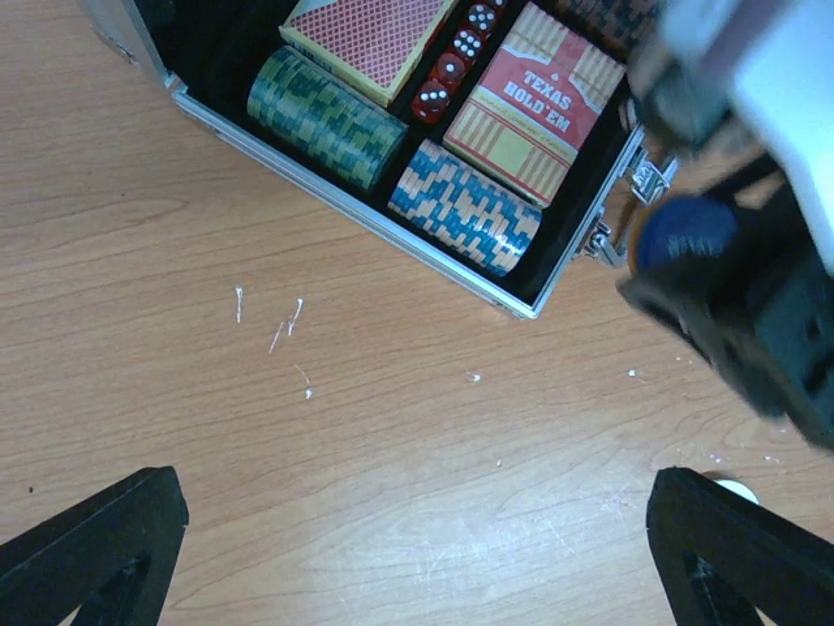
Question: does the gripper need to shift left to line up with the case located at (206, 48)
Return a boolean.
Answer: true

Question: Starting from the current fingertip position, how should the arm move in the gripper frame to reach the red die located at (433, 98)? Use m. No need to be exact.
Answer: right 0.01 m, then up 0.06 m, then forward 0.22 m

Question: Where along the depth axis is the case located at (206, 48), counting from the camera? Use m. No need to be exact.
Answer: 0.23 m

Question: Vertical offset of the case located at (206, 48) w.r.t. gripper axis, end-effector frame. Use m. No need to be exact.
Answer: up 0.09 m

